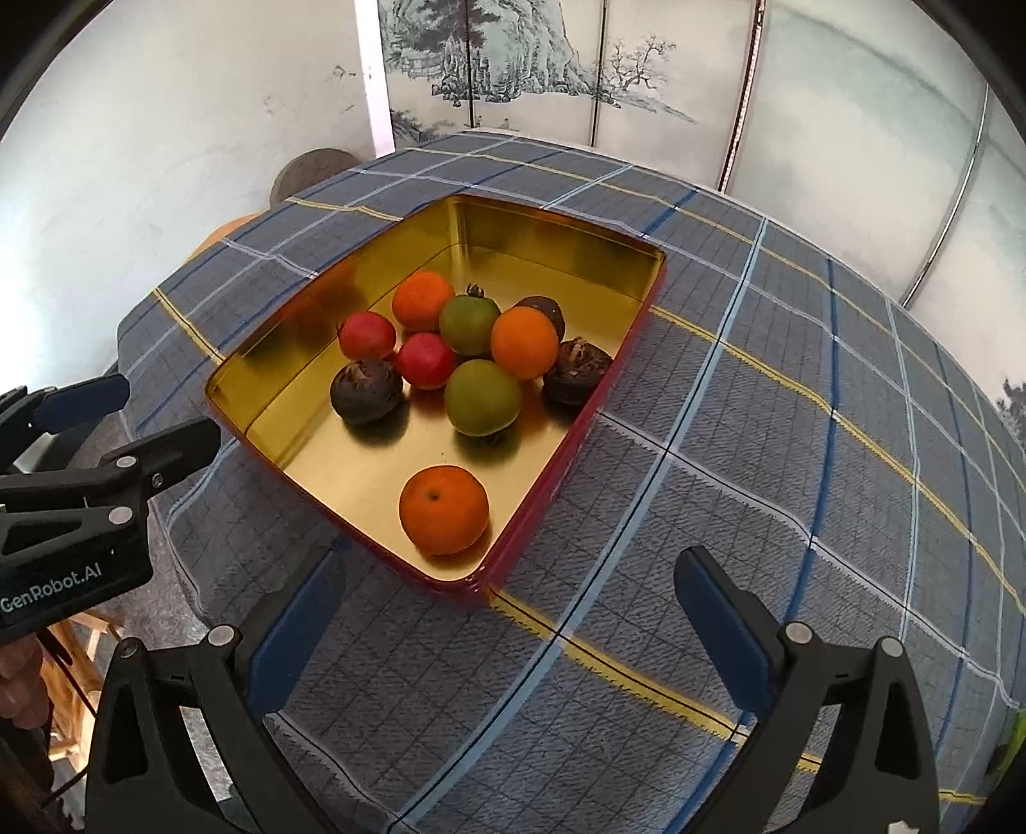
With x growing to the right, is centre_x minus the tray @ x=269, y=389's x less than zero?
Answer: No
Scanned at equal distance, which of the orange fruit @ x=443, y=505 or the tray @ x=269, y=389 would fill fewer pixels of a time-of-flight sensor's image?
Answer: The orange fruit
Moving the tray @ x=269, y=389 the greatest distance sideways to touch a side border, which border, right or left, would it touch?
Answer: Right
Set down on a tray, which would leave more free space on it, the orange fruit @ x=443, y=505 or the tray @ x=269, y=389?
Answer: The orange fruit
